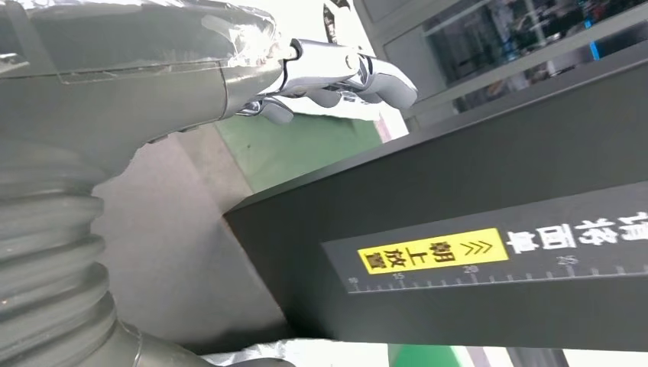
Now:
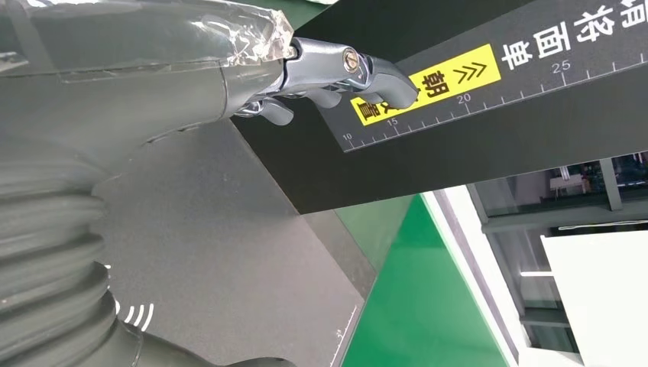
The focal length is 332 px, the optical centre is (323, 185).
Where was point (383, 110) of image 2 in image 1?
[389, 264]
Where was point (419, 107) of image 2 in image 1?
[426, 268]
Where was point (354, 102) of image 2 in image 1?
[361, 251]
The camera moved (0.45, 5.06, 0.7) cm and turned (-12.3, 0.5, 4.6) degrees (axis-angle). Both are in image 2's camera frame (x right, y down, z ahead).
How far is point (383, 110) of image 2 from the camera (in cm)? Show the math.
Same point in image 1: (389, 264)
Lens distortion: small
Corrected for the turn = (389, 264) rotated by (12.3, -0.5, -4.6) degrees = (387, 186)
Disparity in y = 186 - 110 = 76 px
Pixels from centre = 186 - 185 = 1 px
Depth = (focal length * move down - pixels from centre * move ahead) / disparity = (332 * 5.06 - 1 * 0.7) / 76 = (1679.92 - 0.7) / 76 = 1679.22 / 76 = 22.1 cm
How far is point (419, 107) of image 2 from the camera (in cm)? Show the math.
Same point in image 1: (426, 268)
Lens distortion: small
Corrected for the turn = (426, 268) rotated by (12.3, -0.5, -4.6) degrees = (423, 187)
Disparity in y = 187 - 107 = 80 px
Pixels from centre = 187 - 185 = 2 px
Depth = (focal length * move down - pixels from centre * move ahead) / disparity = (332 * 5.06 - 2 * 0.7) / 80 = (1679.92 - 1.4) / 80 = 1678.52 / 80 = 21.0 cm
